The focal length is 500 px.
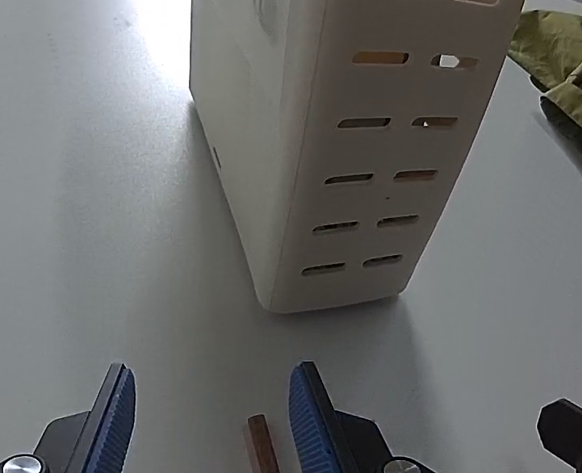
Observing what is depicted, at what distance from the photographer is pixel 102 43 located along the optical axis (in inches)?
15.41

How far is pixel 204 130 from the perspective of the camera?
1.030 ft

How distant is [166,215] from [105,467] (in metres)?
0.189

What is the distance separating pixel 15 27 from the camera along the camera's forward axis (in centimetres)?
40.6

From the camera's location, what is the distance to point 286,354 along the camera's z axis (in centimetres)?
21.3

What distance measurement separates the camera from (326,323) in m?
0.228

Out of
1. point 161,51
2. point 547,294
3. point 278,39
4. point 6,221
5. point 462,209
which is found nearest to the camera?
point 278,39

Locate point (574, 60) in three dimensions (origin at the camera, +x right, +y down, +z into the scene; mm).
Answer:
(322, -195, 465)

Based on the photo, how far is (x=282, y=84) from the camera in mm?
153

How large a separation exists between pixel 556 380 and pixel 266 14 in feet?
0.720

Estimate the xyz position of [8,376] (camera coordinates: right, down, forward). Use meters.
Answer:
(-0.118, 0.059, 0.179)

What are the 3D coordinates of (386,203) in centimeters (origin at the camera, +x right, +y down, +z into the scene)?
(3.6, -1.2, 18.7)

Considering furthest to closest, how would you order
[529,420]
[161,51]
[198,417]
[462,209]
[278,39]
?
[161,51], [462,209], [529,420], [198,417], [278,39]

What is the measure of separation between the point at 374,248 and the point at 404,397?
0.067 meters

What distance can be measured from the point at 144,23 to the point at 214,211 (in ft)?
0.881

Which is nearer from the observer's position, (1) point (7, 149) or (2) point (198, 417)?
(2) point (198, 417)

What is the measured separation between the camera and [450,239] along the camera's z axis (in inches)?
11.12

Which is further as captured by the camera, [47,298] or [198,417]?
[47,298]

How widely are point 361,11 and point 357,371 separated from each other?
149 mm

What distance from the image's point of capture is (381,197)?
0.598 feet

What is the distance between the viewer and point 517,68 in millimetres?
503

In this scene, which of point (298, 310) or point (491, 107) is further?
point (491, 107)

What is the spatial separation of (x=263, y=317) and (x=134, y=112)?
182mm
